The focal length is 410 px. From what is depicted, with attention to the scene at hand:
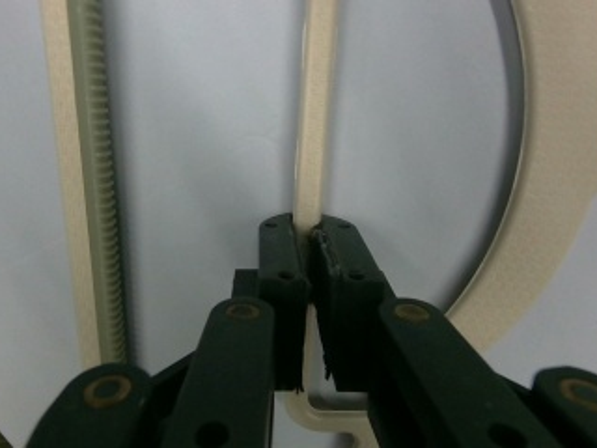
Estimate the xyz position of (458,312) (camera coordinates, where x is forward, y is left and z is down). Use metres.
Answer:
(0.096, -0.036, 0.020)

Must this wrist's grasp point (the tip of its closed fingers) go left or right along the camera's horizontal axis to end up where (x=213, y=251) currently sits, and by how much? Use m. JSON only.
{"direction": "left", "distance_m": 0.023}

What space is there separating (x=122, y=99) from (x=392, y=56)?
0.213 feet

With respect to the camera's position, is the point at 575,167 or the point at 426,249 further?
the point at 426,249

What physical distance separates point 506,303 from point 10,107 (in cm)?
12.7

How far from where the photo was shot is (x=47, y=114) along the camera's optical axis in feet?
0.315

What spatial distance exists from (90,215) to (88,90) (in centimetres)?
2.6

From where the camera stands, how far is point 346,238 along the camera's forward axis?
83mm

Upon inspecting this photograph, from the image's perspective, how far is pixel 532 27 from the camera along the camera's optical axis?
7.9 cm

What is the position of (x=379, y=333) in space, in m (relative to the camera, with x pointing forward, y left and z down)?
(0.067, -0.013, 0.018)

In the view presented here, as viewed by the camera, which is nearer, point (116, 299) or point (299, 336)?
point (299, 336)

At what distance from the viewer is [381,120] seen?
0.324 feet

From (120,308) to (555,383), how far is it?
0.090 metres

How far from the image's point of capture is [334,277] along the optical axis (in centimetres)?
7.1

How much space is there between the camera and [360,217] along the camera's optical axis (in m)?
0.105

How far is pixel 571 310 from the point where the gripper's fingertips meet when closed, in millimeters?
75

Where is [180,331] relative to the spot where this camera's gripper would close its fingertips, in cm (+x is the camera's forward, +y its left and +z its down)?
(0.1, 3.5, 2.4)

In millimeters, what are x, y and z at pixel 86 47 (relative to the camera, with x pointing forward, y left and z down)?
(77, 42, -35)

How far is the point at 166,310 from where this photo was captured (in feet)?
0.367

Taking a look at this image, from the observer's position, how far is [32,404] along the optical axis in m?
0.120

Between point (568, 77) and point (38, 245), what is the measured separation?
129mm

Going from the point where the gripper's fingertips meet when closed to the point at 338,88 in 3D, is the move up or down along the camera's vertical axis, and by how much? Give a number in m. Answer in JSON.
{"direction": "up", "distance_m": 0.037}

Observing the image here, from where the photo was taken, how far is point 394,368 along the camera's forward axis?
0.201 feet

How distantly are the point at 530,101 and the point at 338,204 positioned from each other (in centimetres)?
4.3
